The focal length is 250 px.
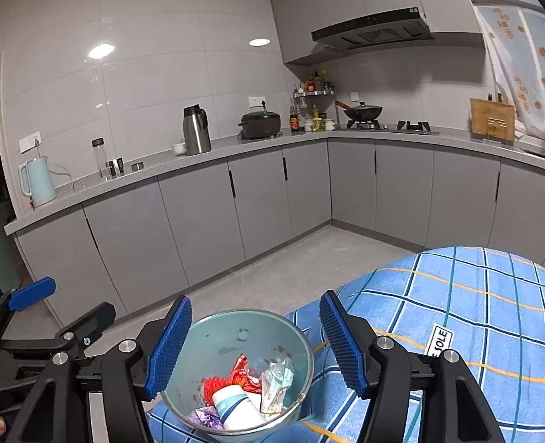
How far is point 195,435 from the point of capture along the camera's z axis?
0.33 m

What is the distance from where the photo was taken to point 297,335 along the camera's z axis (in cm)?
32.5

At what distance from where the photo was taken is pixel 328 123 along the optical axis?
181.0cm

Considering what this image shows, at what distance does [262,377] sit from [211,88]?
186.4cm

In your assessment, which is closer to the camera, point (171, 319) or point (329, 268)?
point (171, 319)

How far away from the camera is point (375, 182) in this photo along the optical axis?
1.54 m

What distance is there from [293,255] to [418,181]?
0.96 metres

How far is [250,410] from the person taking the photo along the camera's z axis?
0.898ft

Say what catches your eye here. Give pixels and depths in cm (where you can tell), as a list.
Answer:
- small purple wrapper (208,416): 29.5 cm
- red wrapper (240,369): 37.1 cm
- blue checked cloth (496,312)

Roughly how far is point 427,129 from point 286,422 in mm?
1782

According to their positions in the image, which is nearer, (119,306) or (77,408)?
(77,408)

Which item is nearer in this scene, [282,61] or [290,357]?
[290,357]

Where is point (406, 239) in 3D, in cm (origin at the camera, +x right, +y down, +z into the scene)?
(90.8, 10.6, 147.8)

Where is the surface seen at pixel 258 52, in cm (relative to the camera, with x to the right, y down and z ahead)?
(-9.2, -148.5, 178.4)

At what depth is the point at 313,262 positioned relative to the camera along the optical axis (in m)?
1.56

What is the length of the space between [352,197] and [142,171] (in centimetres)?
139.6

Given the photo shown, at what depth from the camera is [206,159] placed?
1.17 metres

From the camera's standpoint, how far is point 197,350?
1.179 ft
